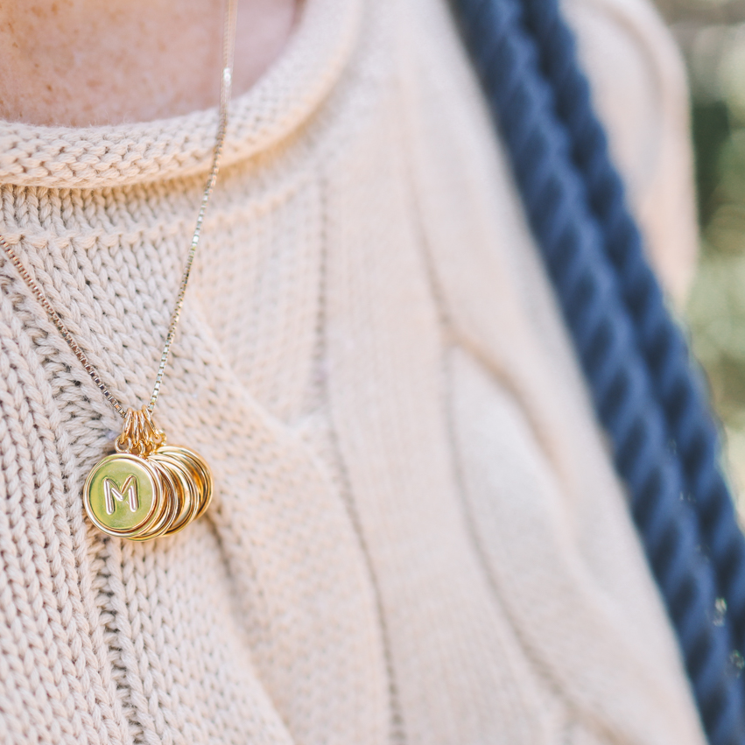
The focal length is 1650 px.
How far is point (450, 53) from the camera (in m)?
0.373
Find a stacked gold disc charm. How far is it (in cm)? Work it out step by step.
Position in the image: (146, 484)
Endpoints: (85, 506), (205, 462)
Size in pixels = sqrt((205 - 85)^2 + (506 - 462)^2) = 128 px
True size ≈ 2.2 cm
Distance from the camera = focal length * true size / size in pixels = 1650 * 2.2 / 128 = 28.4 cm
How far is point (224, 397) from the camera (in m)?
0.305
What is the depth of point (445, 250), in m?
0.353
